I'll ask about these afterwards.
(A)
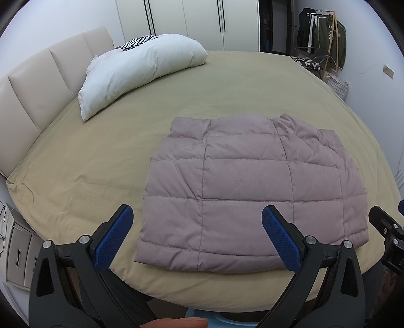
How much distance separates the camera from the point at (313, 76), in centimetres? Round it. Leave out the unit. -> 49
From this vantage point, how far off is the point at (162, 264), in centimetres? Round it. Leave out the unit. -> 17
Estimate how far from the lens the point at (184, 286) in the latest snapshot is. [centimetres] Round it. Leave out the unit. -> 16
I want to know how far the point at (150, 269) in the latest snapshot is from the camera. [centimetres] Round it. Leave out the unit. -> 18
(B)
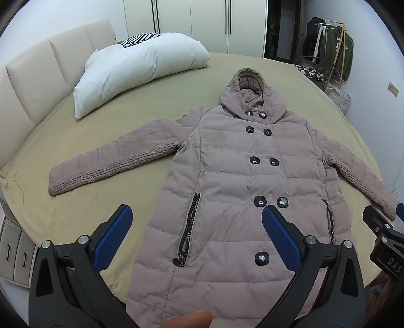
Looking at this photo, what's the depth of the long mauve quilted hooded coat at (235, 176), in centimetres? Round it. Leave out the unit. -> 32
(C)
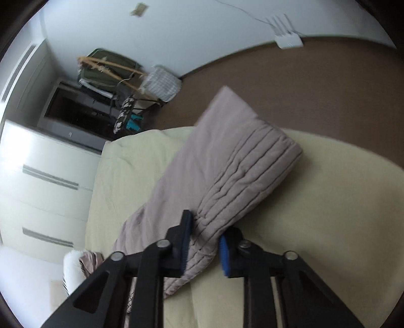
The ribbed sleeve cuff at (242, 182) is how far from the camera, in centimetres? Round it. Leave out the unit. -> 10
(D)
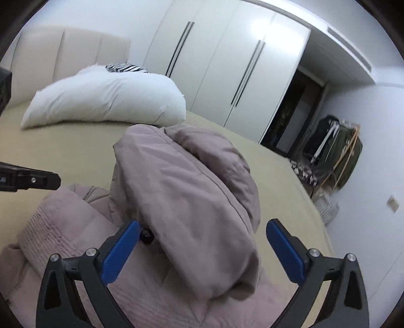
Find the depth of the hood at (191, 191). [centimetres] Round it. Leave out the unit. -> 16
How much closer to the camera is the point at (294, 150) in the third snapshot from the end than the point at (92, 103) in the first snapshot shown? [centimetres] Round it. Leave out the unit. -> 7
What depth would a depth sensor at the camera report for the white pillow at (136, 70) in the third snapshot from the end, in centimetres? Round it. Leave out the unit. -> 62
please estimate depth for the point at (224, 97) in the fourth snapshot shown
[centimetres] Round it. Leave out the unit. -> 165
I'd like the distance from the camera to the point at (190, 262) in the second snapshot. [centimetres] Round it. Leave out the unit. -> 22
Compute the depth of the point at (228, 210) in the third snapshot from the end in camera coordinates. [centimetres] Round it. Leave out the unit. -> 27
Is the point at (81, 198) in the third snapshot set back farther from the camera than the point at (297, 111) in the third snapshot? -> yes
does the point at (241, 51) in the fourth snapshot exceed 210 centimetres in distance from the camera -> no
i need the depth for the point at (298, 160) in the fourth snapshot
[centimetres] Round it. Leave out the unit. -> 213
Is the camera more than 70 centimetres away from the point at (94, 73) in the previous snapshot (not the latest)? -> yes
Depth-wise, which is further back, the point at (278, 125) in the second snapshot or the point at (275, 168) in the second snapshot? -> point at (278, 125) in the second snapshot
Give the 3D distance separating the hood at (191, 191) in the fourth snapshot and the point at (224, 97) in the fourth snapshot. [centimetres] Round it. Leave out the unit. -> 179
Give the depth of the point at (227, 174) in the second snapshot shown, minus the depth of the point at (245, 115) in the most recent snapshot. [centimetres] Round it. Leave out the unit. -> -139
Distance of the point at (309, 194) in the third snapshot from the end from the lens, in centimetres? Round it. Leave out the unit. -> 28
